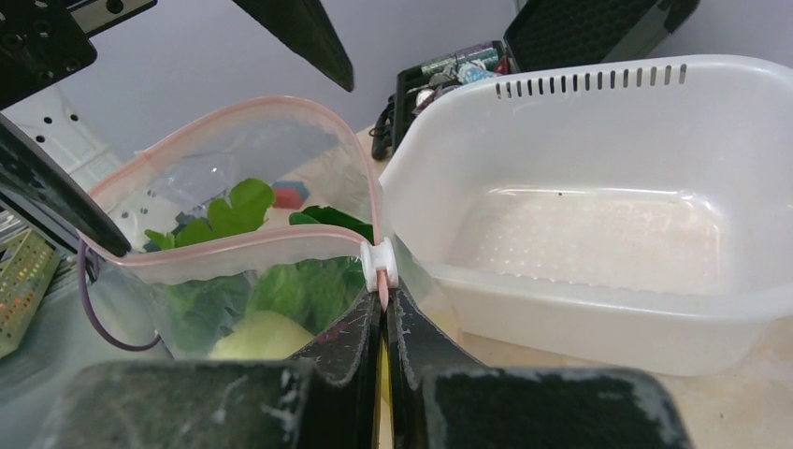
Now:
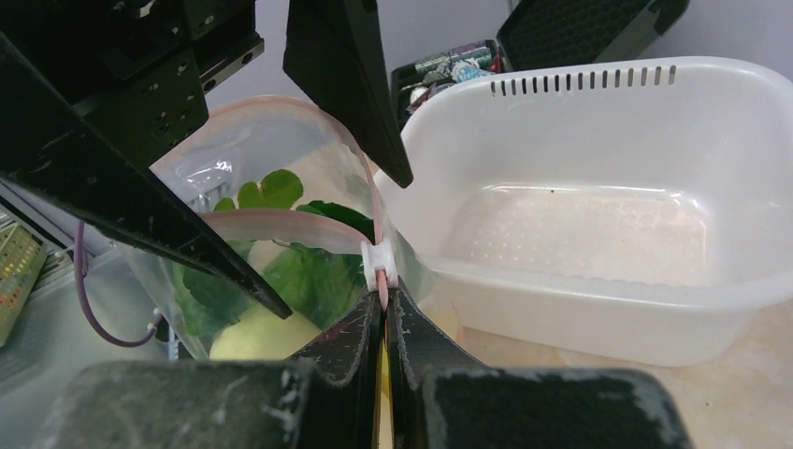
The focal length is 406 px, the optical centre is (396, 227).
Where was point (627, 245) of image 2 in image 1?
[637, 249]
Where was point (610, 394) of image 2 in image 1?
on the gripper
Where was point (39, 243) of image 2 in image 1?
[52, 248]
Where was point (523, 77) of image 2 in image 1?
[528, 78]
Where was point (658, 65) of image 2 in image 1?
[668, 63]
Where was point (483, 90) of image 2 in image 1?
[487, 92]
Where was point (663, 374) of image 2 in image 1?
[674, 384]
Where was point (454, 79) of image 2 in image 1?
[461, 81]
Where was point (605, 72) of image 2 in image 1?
[613, 72]
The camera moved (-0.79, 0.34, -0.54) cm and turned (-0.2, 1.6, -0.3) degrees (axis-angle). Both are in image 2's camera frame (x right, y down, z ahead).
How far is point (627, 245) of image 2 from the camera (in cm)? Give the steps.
Same point in image 1: (637, 249)
Lens distortion: small
Without the rotation = (637, 249) rotated by (0.2, -1.6, 0.3) degrees = (622, 248)
Parallax in x = 622 − 627 = -5 px, too small to triangulate
Estimated depth ≈ 43.2 cm
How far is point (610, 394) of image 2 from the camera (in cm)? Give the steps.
Same point in image 1: it moves with the camera, so can't triangulate
Estimated depth ≈ 3.2 cm
